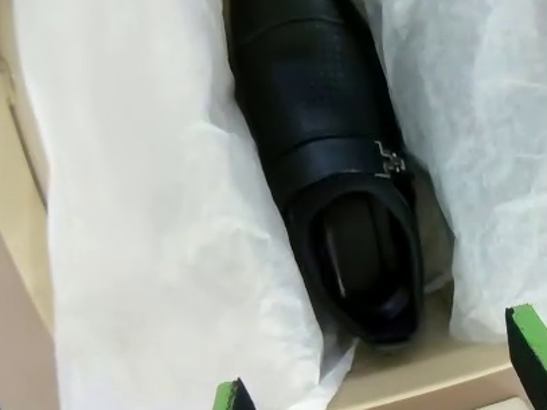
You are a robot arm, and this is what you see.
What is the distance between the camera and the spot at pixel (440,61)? By my estimate, the spot at pixel (440,61) is 9 inches from the camera.
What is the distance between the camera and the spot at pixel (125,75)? By my estimate, the spot at pixel (125,75) is 10 inches from the camera.
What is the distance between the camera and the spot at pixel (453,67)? By my estimate, the spot at pixel (453,67) is 9 inches from the camera.
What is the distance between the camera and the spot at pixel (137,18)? By my estimate, the spot at pixel (137,18) is 9 inches from the camera.
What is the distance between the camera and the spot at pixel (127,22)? By my estimate, the spot at pixel (127,22) is 9 inches from the camera.
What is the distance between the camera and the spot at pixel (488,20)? By my estimate, the spot at pixel (488,20) is 8 inches from the camera.
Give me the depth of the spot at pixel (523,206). In this image, the depth of the spot at pixel (523,206) is roughly 10 inches.
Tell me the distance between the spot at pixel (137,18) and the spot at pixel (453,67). Straight-line distance, the spot at pixel (137,18) to the spot at pixel (453,67): 6 inches.
